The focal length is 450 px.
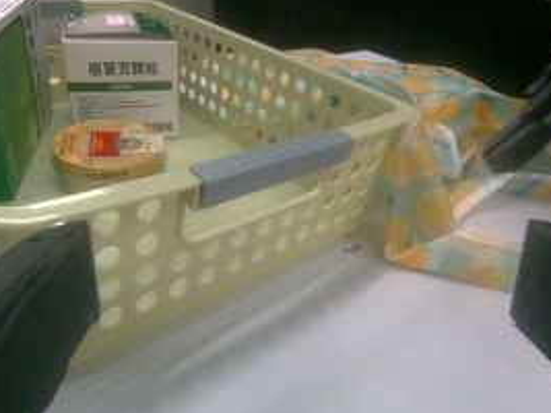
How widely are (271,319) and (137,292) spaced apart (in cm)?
6.8

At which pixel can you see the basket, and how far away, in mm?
(277, 155), 170 mm

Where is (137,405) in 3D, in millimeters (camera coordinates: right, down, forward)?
(-52, 75, 164)

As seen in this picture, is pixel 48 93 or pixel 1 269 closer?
pixel 1 269

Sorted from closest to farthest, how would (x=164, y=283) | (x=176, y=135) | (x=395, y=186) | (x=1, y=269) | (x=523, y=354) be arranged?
(x=1, y=269), (x=164, y=283), (x=523, y=354), (x=395, y=186), (x=176, y=135)

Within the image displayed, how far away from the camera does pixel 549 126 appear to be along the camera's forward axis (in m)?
0.321

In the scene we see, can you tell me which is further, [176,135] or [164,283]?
[176,135]

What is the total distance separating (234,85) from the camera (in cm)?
33.6

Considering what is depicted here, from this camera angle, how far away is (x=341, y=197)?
23.8 cm

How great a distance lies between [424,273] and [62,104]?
31.6 centimetres

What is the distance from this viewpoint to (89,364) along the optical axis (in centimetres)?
17.6

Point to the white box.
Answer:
(120, 73)

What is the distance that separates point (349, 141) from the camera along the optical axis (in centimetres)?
19.6

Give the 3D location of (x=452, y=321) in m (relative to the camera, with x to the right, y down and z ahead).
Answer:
(0.089, 0.058, 0.227)

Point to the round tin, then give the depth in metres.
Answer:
(108, 153), 0.272 metres

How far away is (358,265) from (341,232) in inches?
0.87

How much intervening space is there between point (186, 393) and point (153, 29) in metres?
0.256

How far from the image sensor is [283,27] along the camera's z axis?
149.6cm

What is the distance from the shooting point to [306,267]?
9.67 inches

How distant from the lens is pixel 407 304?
233 mm
